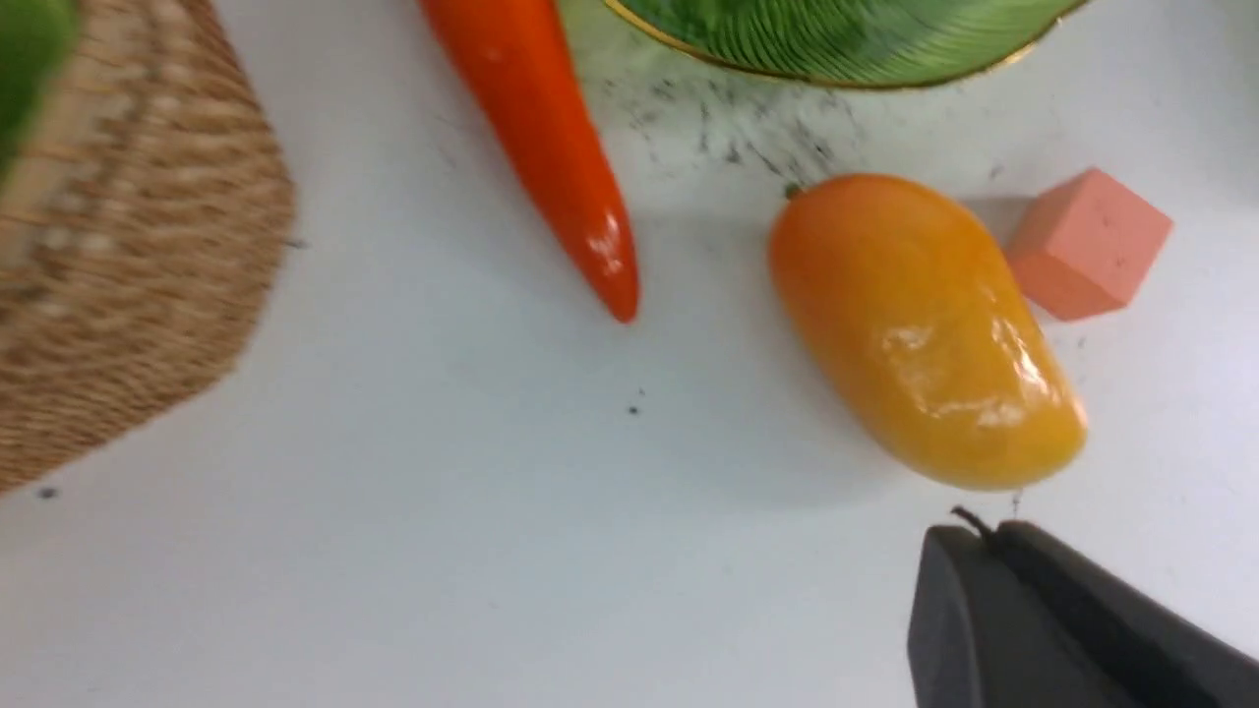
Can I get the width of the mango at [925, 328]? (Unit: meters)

0.059 meters

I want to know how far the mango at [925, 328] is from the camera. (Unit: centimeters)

24.7 centimeters

